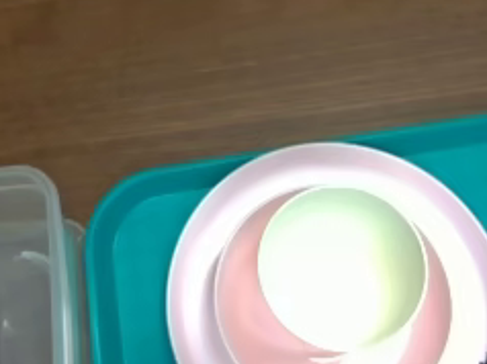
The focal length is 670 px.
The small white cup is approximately 7.4 cm in width.
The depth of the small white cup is 30.3 cm.
